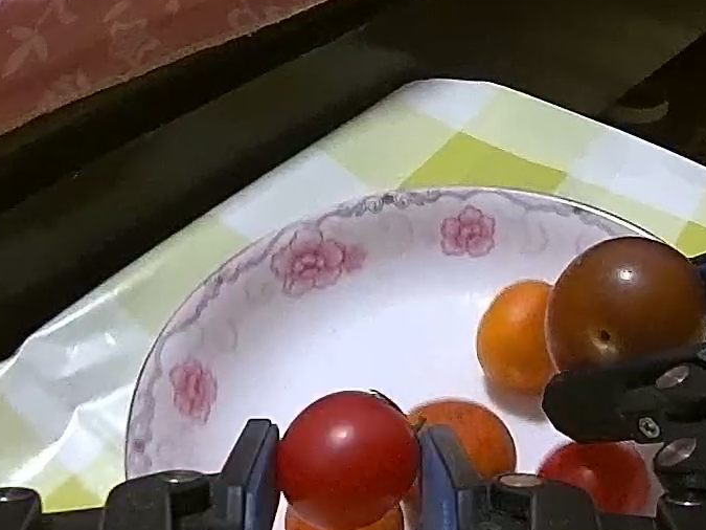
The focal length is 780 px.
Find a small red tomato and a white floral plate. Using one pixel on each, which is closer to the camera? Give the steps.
Small red tomato: pixel (345, 460), depth ≈ 14.6 cm
White floral plate: pixel (374, 294), depth ≈ 26.5 cm
Comparison: 14.6 < 26.5
Closer: small red tomato
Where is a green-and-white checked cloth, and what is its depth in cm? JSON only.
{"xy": [38, 422], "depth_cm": 24.3}
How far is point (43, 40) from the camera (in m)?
0.256
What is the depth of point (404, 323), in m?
0.260
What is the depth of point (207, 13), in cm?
30.3
